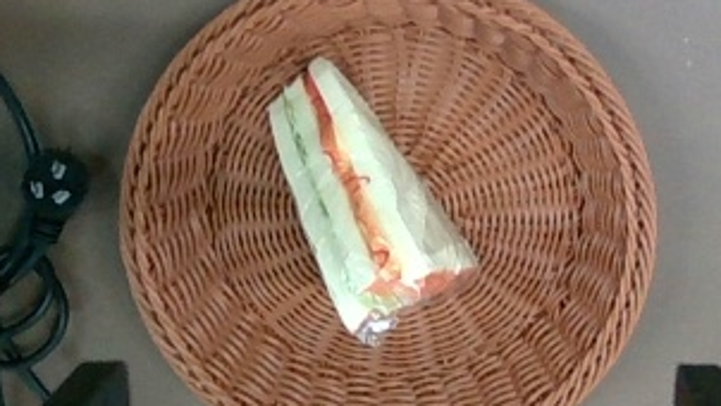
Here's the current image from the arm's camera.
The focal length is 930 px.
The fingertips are 15.4 inches off the table.
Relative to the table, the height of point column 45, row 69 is 0.0 inches.
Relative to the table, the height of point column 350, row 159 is 3.0 inches.
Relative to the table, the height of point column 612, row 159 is 1.8 inches.
